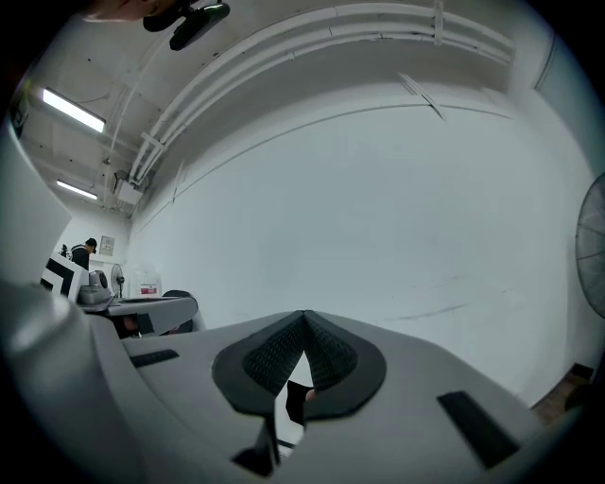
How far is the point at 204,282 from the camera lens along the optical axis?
2.734 feet

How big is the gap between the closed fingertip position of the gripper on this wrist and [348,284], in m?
0.473

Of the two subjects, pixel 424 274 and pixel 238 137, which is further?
pixel 238 137

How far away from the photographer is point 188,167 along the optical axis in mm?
1328

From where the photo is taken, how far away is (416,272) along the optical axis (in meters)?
0.441

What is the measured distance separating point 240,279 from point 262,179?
58.6cm

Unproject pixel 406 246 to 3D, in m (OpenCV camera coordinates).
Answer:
(0.388, 0.019, 0.471)

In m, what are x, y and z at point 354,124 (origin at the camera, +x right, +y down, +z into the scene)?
(0.284, -0.651, 0.641)

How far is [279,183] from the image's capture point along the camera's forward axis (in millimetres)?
736

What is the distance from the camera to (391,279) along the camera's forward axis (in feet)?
1.549

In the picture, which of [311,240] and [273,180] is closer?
[311,240]

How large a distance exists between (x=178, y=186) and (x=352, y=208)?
6.366ft

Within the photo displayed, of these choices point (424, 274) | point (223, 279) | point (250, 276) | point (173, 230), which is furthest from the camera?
point (173, 230)

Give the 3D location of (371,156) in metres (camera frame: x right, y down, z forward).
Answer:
(0.324, -0.398, 0.576)

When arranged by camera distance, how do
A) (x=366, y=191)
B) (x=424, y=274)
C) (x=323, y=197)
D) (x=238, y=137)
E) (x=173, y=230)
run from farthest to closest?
(x=173, y=230) → (x=238, y=137) → (x=323, y=197) → (x=366, y=191) → (x=424, y=274)

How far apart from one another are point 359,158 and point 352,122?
28.4 cm

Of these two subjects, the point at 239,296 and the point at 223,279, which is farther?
the point at 223,279

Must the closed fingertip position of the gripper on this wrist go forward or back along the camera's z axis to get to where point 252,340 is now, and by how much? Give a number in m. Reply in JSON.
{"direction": "back", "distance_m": 0.040}

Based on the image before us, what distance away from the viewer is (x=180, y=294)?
2.830ft

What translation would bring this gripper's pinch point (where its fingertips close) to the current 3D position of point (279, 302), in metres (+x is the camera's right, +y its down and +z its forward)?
(-0.100, 0.225, 0.513)

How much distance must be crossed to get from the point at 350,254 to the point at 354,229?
0.104 m

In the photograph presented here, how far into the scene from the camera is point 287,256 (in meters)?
0.642

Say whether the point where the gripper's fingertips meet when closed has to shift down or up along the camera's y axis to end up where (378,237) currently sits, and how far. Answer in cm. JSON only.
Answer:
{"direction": "up", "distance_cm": 6.6}

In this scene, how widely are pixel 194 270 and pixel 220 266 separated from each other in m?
0.329

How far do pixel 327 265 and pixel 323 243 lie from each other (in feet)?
0.301

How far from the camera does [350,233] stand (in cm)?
55.9

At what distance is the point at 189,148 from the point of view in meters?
1.530
